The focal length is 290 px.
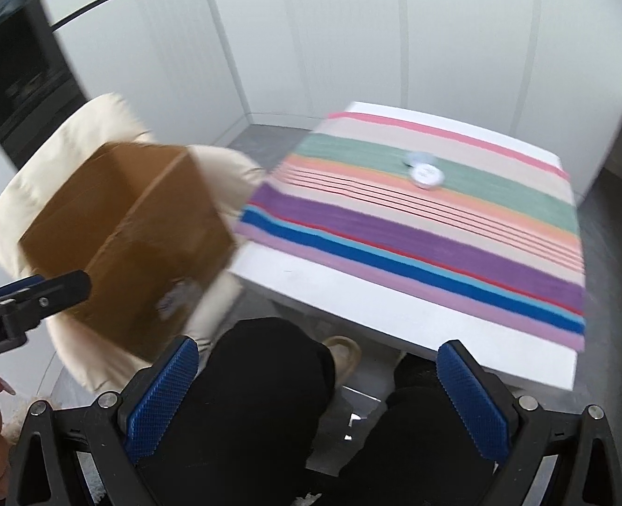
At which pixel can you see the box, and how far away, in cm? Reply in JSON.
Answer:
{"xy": [137, 239], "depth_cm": 30.6}

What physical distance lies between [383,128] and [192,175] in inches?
16.86

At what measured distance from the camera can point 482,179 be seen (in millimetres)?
459

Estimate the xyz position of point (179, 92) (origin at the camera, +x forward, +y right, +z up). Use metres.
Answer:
(1.064, -0.599, 0.731)

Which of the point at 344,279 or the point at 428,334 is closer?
the point at 428,334

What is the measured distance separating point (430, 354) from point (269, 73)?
1392 mm

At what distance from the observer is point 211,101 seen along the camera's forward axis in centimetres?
125.1

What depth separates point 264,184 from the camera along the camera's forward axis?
0.50 meters

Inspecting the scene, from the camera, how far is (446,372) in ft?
0.32

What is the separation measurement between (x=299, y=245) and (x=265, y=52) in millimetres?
1169

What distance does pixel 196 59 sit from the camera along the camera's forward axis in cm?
104.8

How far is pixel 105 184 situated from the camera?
1.582 feet

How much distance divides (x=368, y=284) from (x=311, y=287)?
78 millimetres

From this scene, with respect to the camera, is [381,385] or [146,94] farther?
[146,94]

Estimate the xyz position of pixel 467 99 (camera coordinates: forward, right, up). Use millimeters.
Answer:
(868, 595, 592)

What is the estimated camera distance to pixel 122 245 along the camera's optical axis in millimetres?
287

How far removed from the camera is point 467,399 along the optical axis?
0.256ft

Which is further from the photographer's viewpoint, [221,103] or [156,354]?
[221,103]
